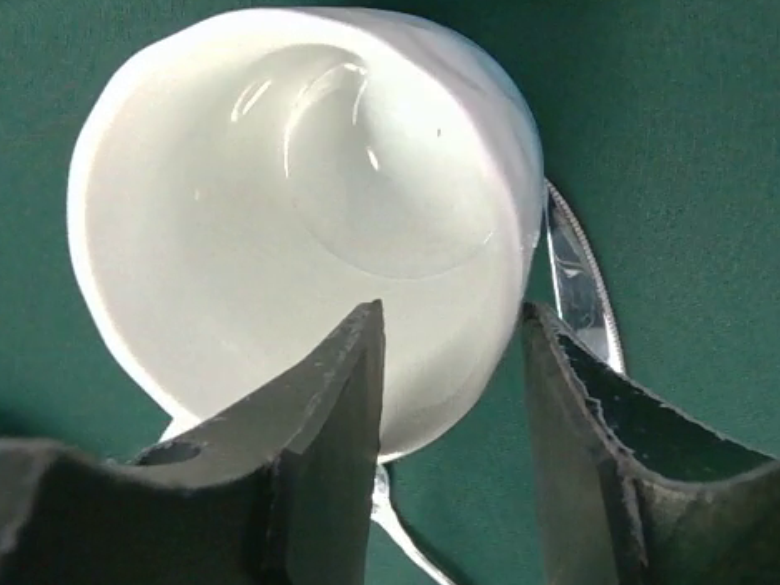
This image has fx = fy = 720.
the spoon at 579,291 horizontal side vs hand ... right
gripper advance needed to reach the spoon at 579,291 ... 4.1 centimeters
